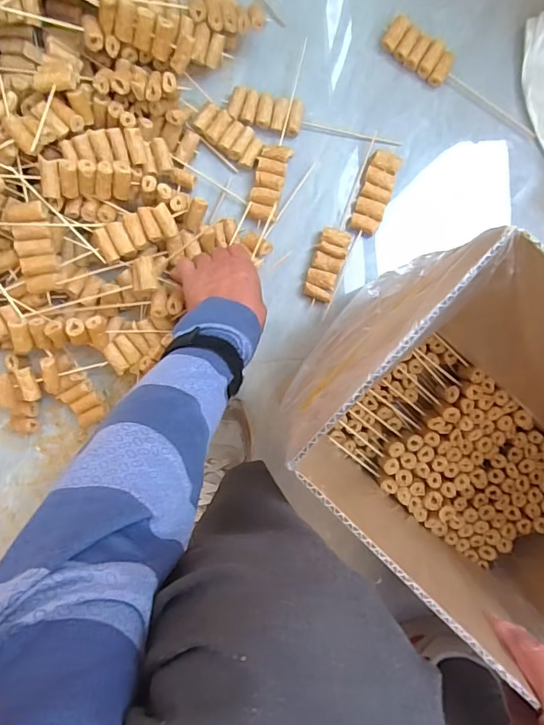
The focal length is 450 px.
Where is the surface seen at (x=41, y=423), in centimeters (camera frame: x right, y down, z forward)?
(-29.5, 7.8, 57.9)

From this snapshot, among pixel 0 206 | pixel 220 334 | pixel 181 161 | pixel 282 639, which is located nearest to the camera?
pixel 282 639

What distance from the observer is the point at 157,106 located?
52.4 centimetres

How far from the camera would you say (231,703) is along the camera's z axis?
0.139m

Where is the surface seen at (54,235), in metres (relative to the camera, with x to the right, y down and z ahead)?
(-0.244, -0.142, 0.507)

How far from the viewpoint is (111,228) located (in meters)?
0.510

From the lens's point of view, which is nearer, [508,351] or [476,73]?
[508,351]

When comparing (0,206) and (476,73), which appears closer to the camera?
(0,206)

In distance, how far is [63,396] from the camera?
1.800 feet

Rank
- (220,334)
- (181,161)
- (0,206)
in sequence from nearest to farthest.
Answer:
(220,334), (0,206), (181,161)

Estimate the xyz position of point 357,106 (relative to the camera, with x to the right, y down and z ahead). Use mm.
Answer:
(109, -325, 574)

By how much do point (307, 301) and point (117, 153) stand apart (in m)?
0.277

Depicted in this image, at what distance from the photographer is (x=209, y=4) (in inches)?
20.27

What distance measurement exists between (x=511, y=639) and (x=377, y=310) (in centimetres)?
25.8

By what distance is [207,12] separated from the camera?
0.513 meters

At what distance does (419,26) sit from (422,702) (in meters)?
0.704

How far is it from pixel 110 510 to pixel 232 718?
0.117m

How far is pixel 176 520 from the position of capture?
0.898 feet

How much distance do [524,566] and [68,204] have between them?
68.3 centimetres

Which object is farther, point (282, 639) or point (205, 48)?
point (205, 48)

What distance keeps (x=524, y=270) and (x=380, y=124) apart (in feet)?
1.270

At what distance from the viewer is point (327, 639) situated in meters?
0.151

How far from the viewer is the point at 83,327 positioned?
50.7 centimetres
